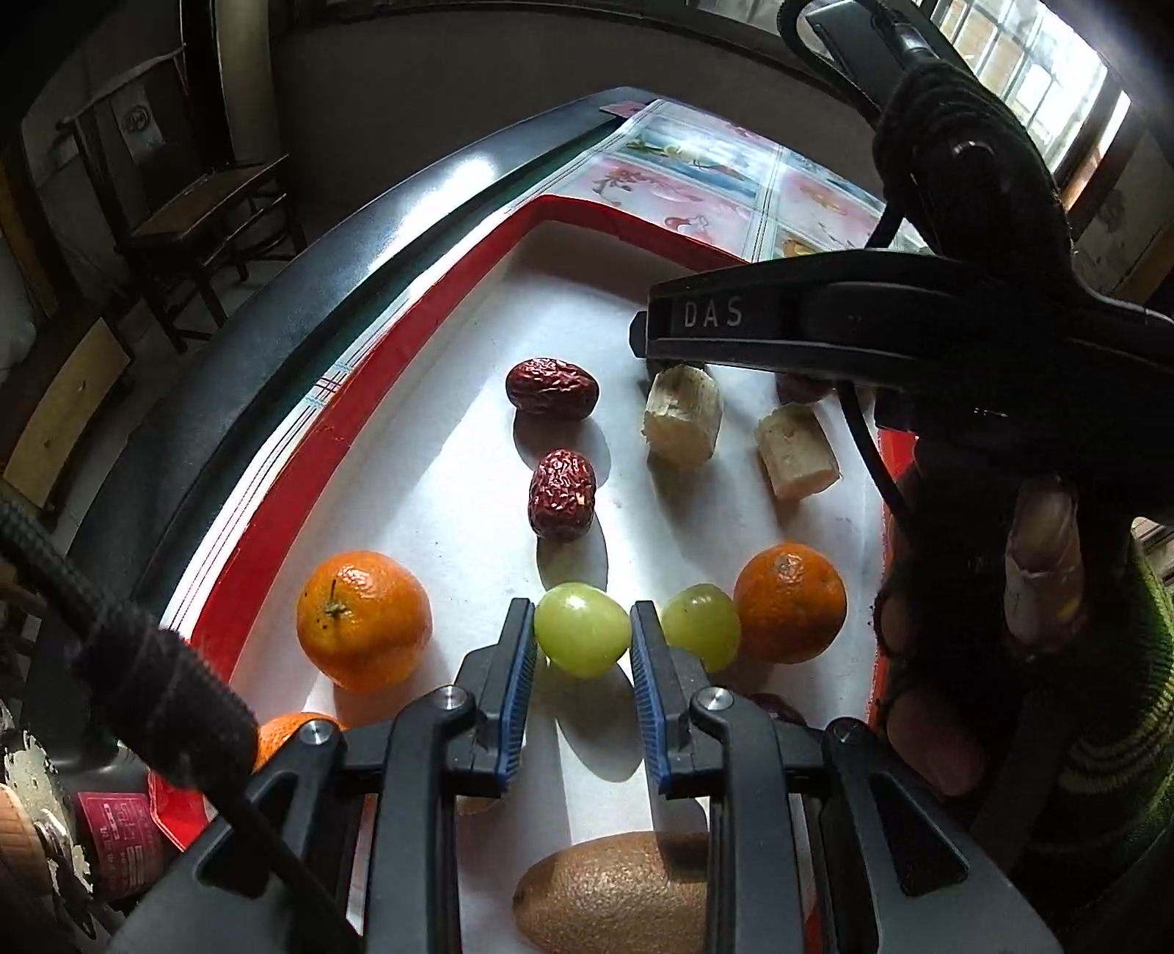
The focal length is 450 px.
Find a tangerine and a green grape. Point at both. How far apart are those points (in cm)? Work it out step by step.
Tangerine: at (789, 594), depth ≈ 11.4 cm
Green grape: at (580, 627), depth ≈ 11.0 cm
Gap across the image ≈ 5.8 cm
Depth gap = 11.4 − 11.0 = 0.4 cm
Distance = √(gap across the image² + depth gap²) = √(5.8² + 0.4²) = 5.8 cm
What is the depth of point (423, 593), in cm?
11.3
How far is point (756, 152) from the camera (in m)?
0.344
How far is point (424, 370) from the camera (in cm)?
15.7
